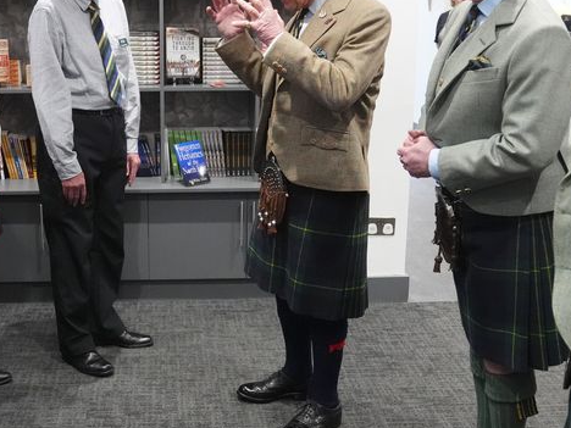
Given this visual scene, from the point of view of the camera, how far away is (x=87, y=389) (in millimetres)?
3244

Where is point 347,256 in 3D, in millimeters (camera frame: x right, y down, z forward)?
(192, 136, 2689)

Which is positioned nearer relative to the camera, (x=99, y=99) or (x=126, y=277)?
(x=99, y=99)

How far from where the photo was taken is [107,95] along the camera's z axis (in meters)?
3.36

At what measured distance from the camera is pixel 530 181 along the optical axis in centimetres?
222

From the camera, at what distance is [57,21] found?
125 inches

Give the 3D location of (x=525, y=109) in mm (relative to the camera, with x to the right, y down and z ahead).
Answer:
(580, -257, 2112)

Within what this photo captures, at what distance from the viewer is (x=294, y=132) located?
2643 millimetres

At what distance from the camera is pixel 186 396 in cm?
322

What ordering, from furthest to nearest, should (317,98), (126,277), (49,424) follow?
(126,277)
(49,424)
(317,98)

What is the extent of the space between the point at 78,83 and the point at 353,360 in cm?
167

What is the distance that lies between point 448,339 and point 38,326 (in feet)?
6.38

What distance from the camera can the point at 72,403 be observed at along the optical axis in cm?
312

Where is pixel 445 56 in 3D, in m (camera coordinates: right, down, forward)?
(0.44, -0.44, 2.39)

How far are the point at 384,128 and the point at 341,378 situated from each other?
1.45 m

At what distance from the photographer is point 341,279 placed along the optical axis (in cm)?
269

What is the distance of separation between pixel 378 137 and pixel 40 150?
181cm

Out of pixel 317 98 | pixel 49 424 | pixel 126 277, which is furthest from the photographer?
pixel 126 277

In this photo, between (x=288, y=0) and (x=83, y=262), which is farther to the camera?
(x=83, y=262)

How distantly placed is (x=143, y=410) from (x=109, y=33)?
5.14 ft

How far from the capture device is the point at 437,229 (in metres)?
2.51

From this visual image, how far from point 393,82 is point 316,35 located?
1.76m
